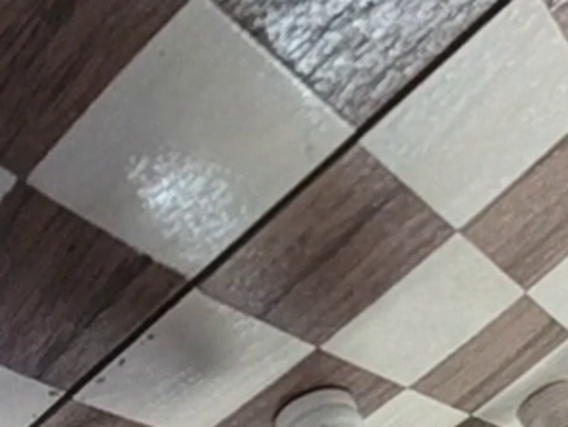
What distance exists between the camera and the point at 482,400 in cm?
14.5

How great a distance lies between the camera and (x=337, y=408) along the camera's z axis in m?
0.119

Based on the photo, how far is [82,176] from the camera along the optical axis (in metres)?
0.076

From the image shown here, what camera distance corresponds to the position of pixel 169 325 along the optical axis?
9.7 centimetres

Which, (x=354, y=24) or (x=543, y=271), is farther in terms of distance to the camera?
(x=543, y=271)

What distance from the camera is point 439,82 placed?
8.2 centimetres

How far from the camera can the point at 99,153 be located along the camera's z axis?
7.5 centimetres

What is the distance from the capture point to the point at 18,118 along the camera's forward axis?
69mm

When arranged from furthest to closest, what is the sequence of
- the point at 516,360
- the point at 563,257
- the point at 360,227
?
1. the point at 516,360
2. the point at 563,257
3. the point at 360,227

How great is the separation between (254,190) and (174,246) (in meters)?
0.013

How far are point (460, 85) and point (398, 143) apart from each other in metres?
0.011

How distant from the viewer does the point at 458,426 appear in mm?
150

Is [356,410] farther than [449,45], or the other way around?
[356,410]

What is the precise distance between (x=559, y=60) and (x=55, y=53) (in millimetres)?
66

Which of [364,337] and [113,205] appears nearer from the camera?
[113,205]

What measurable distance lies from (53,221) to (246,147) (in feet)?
0.085

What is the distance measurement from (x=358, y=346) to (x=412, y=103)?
49 millimetres

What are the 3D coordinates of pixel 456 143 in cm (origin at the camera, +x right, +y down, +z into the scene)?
(2.4, -1.0, 9.0)

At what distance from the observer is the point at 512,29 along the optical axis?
80 mm

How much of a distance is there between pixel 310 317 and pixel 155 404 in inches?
1.21

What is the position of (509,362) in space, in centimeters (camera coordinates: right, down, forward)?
(4.8, 3.3, 13.7)

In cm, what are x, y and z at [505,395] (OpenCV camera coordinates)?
(5.1, 4.4, 14.7)

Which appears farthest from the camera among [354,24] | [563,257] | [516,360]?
[516,360]
